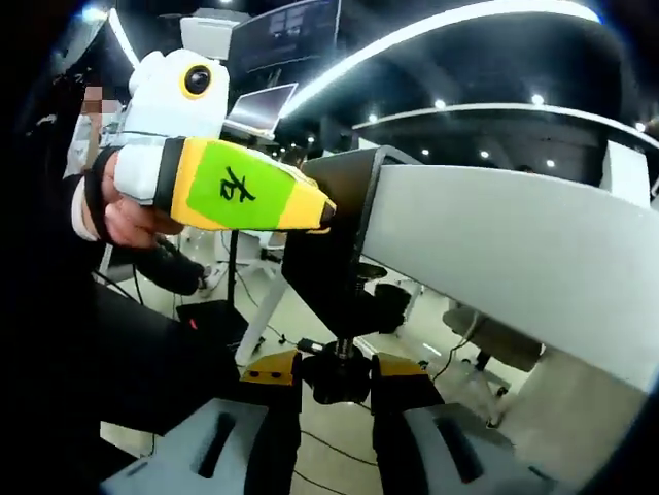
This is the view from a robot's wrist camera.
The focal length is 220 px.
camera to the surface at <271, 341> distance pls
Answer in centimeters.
~100.8cm

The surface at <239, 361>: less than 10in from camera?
no

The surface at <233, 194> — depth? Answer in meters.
~0.051m

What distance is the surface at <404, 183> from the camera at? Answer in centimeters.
~4.2cm

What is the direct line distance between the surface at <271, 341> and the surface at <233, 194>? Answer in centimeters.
~112.6cm

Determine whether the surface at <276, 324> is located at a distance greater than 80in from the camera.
no

